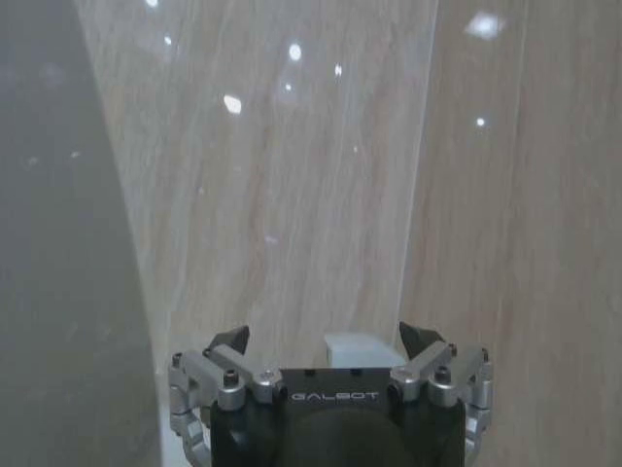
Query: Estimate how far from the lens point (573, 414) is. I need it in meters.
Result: 0.26 meters
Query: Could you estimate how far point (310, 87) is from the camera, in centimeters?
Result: 62 centimeters
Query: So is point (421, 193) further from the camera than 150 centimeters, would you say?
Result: no
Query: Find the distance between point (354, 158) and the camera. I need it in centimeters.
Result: 62 centimeters
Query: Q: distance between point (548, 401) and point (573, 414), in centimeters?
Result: 2 centimeters
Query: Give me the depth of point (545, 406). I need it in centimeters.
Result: 28 centimeters
